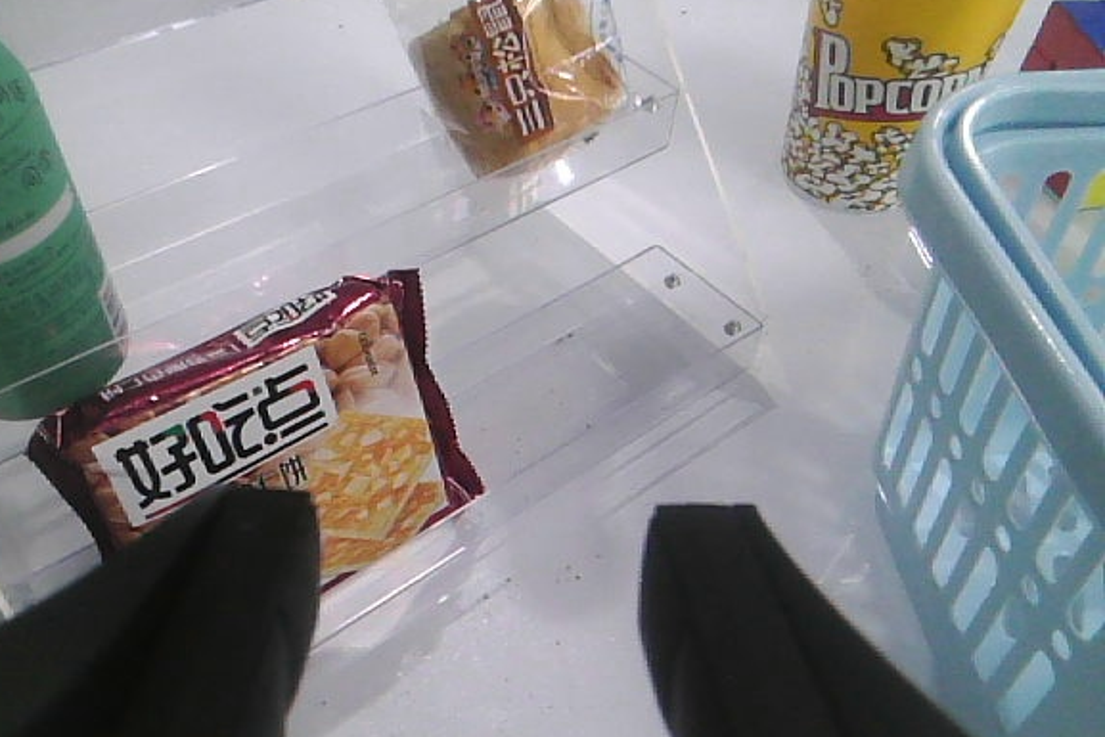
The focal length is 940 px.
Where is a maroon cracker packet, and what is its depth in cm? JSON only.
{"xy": [315, 399], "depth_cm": 34.2}
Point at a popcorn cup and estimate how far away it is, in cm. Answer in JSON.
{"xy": [916, 2], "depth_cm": 47.1}
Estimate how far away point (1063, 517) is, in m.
0.285
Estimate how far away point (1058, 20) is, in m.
0.568
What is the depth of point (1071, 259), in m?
0.379
